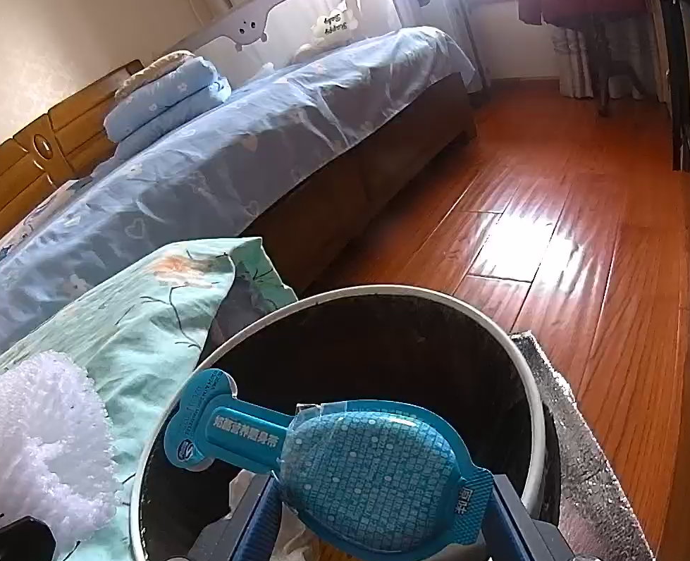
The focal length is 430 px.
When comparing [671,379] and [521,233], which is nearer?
[671,379]

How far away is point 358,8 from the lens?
5.337ft

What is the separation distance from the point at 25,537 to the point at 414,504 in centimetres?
12.7

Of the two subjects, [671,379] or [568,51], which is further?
[568,51]

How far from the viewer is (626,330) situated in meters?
0.680

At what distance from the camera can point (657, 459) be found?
470 millimetres

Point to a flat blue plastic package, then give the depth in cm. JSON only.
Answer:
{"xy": [361, 469], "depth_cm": 10.3}

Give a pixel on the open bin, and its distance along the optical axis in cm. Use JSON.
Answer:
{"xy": [532, 404], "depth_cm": 14.7}

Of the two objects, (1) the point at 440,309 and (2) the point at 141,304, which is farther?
(2) the point at 141,304

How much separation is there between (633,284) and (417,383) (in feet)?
2.495

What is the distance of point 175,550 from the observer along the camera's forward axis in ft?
0.548

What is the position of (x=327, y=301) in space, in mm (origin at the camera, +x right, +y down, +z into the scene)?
(-10, 12, 252)

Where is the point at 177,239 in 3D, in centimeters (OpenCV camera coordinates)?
(-30.1, -8.3, 74.9)

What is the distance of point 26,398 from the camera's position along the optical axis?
0.124 meters

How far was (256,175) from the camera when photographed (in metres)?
0.878

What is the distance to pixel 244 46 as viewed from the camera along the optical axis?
2.078m

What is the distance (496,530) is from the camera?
8.4 centimetres

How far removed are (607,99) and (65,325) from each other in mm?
2122

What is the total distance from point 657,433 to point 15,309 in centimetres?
101.7
